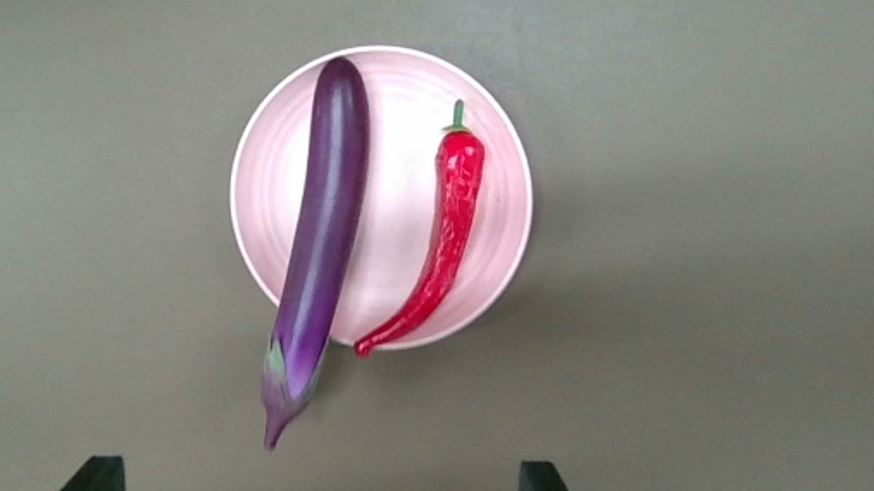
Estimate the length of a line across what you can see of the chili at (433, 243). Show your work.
True size ≈ 14.3 cm
Edge pixels: (393, 340), (478, 138)
Apparent size = √((478 - 393)² + (340 - 138)²) = 219 px
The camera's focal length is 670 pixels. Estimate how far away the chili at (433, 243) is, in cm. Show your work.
Depth = focal length · true size / apparent size = 670 · 14.3 / 219 = 43.7 cm
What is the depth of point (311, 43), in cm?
44.9
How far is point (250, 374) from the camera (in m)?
0.49
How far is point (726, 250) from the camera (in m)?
0.42
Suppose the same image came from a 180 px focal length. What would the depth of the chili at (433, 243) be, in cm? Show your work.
Depth = focal length · true size / apparent size = 180 · 14.3 / 219 = 11.8 cm
